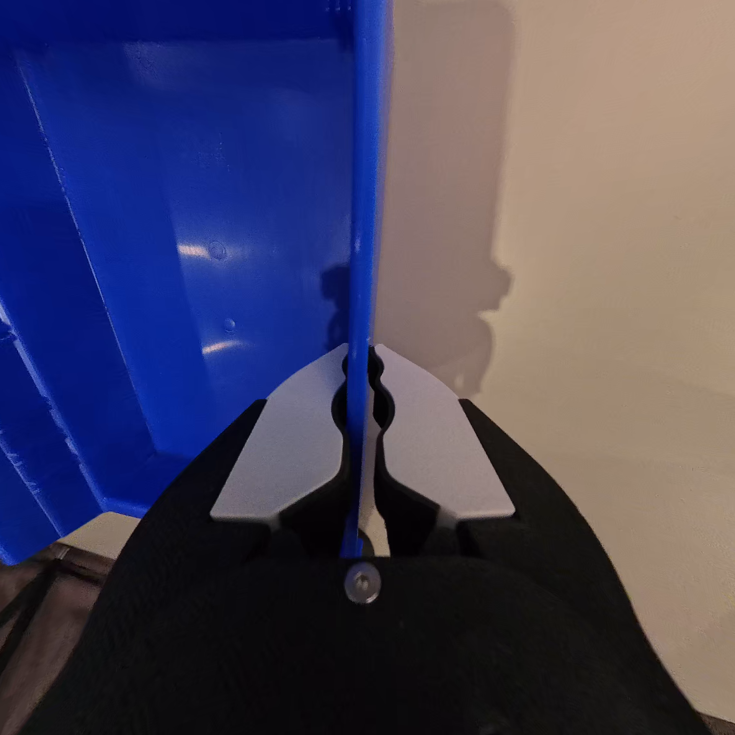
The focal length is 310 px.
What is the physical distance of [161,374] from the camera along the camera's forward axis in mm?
222

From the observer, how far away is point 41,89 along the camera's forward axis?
0.502 ft

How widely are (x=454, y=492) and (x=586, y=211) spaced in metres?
0.14

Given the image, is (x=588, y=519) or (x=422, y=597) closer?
(x=422, y=597)

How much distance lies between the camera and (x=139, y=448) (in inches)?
9.52

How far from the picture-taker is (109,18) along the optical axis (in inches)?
4.91

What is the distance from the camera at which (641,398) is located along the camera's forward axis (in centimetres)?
16.8

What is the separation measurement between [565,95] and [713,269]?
0.328ft

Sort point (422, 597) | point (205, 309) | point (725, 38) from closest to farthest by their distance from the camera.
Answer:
point (422, 597) → point (725, 38) → point (205, 309)

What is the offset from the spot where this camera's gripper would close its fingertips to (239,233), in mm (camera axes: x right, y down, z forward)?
(-68, -66, 22)

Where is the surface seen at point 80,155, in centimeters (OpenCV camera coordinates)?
(-15.2, -11.3, 16.4)

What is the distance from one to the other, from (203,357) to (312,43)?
175mm

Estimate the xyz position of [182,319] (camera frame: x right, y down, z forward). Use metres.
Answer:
(-0.119, -0.031, 0.199)

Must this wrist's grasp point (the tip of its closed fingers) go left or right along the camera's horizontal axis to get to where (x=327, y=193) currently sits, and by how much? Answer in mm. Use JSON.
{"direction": "left", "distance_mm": 18}

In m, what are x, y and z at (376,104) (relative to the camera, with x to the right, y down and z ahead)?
(0.002, -0.056, 0.066)

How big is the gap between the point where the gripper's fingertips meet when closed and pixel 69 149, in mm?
192

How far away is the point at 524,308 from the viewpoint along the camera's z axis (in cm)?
15.9

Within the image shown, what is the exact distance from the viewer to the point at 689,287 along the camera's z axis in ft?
0.47

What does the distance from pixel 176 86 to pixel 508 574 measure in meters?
0.22

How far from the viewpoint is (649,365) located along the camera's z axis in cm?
16.0

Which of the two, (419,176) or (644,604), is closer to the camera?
(419,176)

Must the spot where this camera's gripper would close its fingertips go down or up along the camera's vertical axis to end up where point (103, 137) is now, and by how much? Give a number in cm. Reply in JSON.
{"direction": "up", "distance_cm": 11.1}

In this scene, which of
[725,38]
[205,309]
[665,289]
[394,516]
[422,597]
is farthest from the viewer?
[205,309]

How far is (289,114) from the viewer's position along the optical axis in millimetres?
139

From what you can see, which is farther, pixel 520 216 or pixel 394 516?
pixel 520 216

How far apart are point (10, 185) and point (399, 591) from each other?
24.6cm

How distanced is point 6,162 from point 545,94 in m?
0.25
